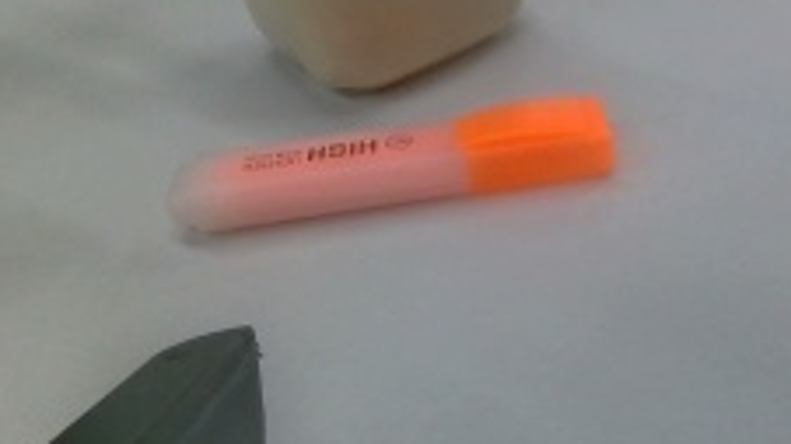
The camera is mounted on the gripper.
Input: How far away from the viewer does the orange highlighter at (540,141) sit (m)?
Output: 0.200 meters from the camera.
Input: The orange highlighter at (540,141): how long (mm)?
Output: Approximately 117 millimeters.
